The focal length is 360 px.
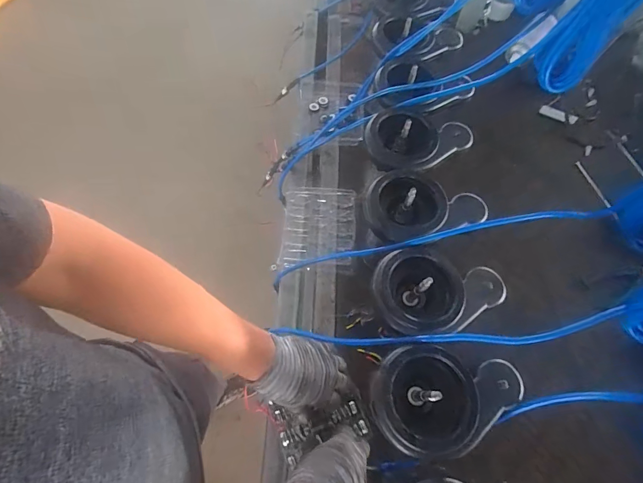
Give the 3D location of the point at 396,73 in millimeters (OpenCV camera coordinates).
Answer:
(134, -298, 637)

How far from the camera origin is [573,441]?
0.52 meters

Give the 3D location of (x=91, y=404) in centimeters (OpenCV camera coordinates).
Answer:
(-17.2, 12.1, 26.7)

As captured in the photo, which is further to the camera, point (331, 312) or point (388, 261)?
point (331, 312)

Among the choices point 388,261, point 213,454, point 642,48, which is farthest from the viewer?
point 213,454

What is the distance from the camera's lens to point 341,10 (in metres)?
0.96

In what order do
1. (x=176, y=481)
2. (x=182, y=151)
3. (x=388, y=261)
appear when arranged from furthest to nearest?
(x=182, y=151) > (x=388, y=261) > (x=176, y=481)

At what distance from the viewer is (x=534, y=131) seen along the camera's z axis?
0.83m

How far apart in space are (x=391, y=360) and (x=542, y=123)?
2.390ft

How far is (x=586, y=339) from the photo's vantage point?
0.60 m

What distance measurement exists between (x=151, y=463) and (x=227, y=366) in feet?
0.44

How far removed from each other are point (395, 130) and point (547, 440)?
530mm

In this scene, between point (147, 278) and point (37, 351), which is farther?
point (147, 278)

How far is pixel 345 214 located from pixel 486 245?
271mm

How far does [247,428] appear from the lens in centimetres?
118.9

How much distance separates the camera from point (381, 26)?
0.69 metres

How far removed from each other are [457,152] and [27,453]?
1.958 ft

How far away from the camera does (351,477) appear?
0.41 m

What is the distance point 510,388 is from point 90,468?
41.2cm

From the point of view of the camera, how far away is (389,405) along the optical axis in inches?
15.73

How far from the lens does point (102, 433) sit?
0.27 metres

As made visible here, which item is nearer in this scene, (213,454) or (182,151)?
(213,454)

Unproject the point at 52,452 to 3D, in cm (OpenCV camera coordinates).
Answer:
(-16.8, 13.1, 22.4)
